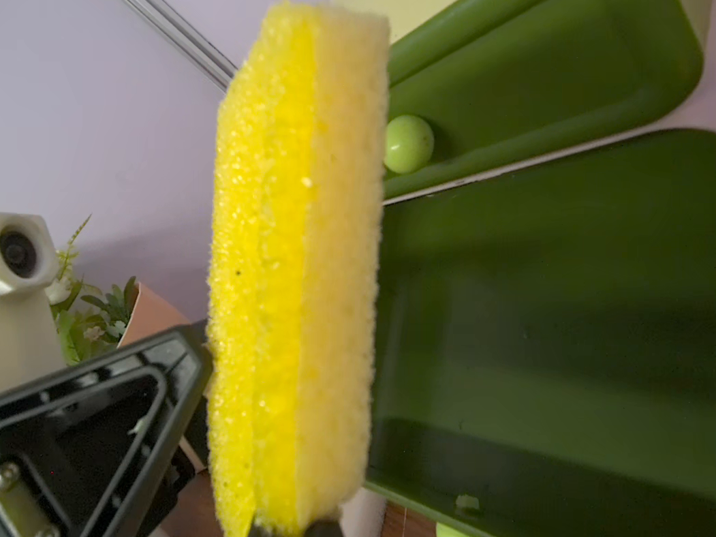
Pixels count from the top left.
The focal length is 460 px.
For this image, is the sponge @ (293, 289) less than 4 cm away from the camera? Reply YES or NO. NO.
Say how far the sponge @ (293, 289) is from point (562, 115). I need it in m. About 0.144 m.
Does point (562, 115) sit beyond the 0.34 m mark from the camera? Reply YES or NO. NO.
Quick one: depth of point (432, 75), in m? About 0.183 m.
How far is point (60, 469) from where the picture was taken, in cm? About 13.2 cm.
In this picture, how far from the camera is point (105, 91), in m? About 0.662 m.
